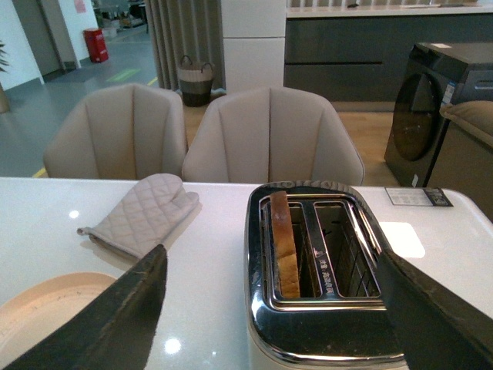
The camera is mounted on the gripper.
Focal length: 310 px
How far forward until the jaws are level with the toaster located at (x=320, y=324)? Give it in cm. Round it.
approx. 9 centimetres
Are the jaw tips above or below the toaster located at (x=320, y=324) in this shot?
above
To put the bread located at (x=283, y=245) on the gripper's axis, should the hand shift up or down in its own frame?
down
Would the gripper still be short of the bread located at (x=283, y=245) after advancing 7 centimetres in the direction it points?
yes
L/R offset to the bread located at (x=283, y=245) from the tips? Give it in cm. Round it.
right by 3 centimetres
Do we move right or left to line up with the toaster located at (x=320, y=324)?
right
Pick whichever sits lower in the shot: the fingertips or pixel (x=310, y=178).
the fingertips
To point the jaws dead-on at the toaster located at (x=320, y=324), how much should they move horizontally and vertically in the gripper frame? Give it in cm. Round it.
right by 5 centimetres; down by 15 centimetres
